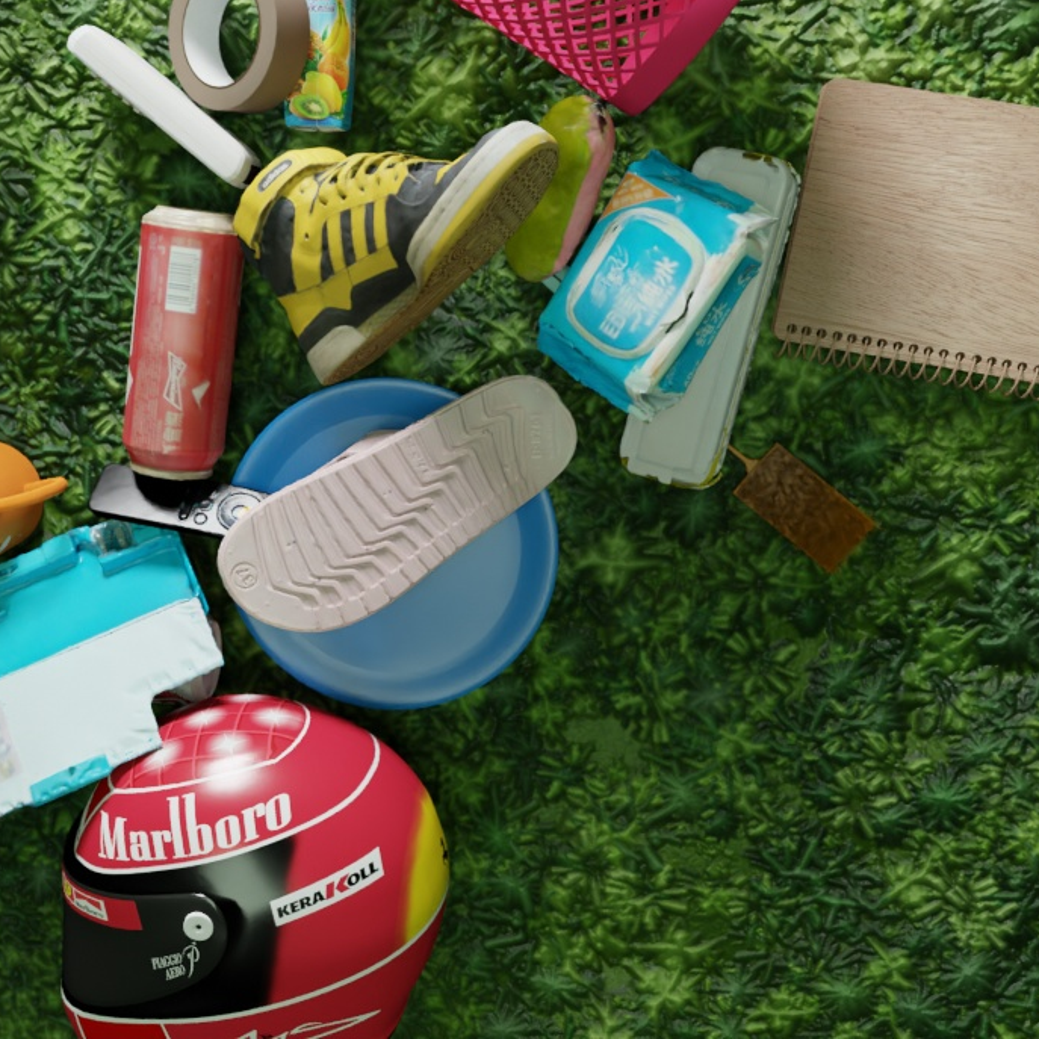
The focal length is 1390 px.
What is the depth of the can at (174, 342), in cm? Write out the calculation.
Opposite edges: (195, 210), (169, 479)
True size across the view ≈ 17.4 cm
Size in pixels = √((195 − 169)² + (479 − 210)²) = 270 px
Distance from the camera = focal length × true size / size in pixels = 1390 × 17.4 / 270 = 89.6 cm
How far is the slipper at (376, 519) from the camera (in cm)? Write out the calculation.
Opposite edges: (236, 603), (571, 413)
True size across the view ≈ 24.3 cm
Size in pixels = √((571 − 236)² + (603 − 413)²) = 385 px
Distance from the camera = focal length × true size / size in pixels = 1390 × 24.3 / 385 = 87.7 cm
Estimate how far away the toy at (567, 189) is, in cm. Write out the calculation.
Opposite edges: (588, 95), (535, 280)
True size across the view ≈ 11.4 cm
Size in pixels = √((588 − 535)² + (280 − 95)²) = 192 px
Distance from the camera = focal length × true size / size in pixels = 1390 × 11.4 / 192 = 82.5 cm
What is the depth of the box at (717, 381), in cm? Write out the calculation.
Opposite edges: (754, 153), (666, 483)
True size across the view ≈ 21.3 cm
Size in pixels = √((754 − 666)² + (483 − 153)²) = 342 px
Distance from the camera = focal length × true size / size in pixels = 1390 × 21.3 / 342 = 86.6 cm
